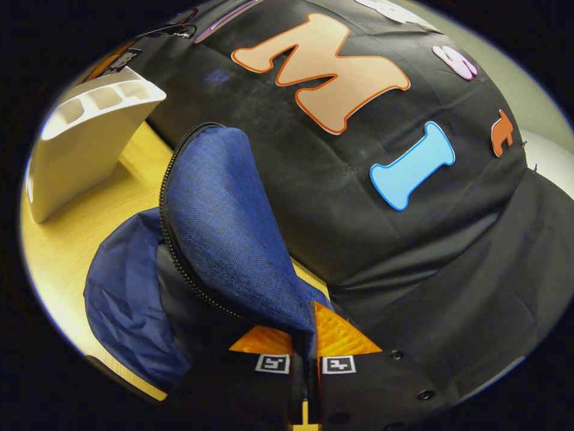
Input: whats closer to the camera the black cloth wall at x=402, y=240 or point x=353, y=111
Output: Point x=353, y=111
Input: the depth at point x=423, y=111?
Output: 35.1 centimeters
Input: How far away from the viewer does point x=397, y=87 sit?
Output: 32.1 centimeters
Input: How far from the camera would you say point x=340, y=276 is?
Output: 58.6 centimeters
